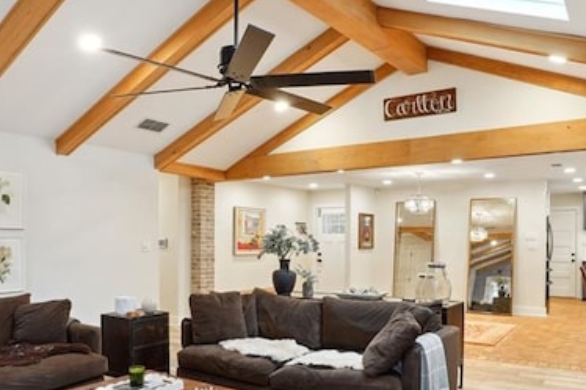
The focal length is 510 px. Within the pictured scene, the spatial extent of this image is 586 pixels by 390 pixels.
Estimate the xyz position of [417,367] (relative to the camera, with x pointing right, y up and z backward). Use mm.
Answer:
(821, -1137, -3278)

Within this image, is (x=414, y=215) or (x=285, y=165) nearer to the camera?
(x=285, y=165)

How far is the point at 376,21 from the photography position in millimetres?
4905

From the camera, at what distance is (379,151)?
6.77m

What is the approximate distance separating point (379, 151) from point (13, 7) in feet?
14.2

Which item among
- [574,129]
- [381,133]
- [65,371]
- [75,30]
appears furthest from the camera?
[381,133]

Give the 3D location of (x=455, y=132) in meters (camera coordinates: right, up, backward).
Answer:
(1.94, 0.73, -6.20)

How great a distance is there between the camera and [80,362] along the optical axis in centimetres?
386

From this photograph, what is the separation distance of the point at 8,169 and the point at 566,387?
5932 millimetres

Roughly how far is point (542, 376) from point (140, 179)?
5324 mm

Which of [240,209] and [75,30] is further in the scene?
[240,209]

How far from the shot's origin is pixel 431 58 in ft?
20.6

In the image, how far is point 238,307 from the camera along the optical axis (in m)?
4.66

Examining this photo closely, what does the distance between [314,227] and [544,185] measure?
4.57 meters

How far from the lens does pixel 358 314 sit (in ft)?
13.9

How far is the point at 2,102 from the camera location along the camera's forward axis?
5.04m

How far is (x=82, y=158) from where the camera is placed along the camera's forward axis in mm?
6227

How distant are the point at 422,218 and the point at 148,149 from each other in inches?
215

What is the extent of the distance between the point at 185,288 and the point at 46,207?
3.15m

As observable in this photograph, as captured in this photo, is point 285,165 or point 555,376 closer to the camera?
point 555,376

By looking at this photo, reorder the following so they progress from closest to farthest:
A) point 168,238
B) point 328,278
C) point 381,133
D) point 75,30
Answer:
point 75,30 < point 381,133 < point 168,238 < point 328,278

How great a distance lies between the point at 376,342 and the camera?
11.1 feet

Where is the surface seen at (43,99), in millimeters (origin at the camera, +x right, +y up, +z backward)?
(-2443, 918, -5180)
